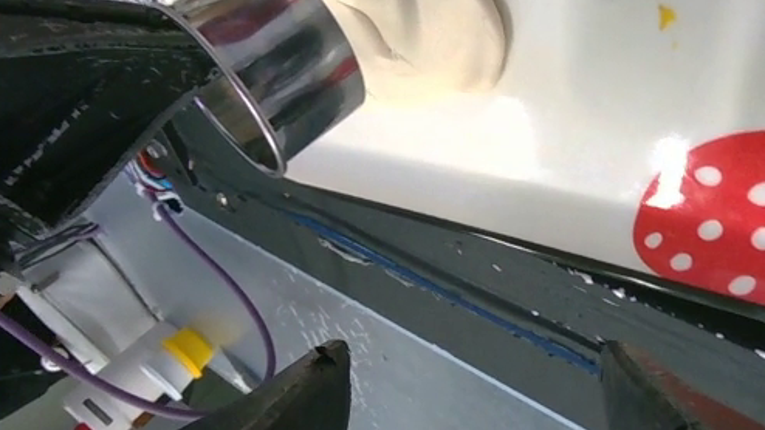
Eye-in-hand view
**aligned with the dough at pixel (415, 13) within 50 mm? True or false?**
true

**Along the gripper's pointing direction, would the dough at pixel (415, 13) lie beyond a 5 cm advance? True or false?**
true

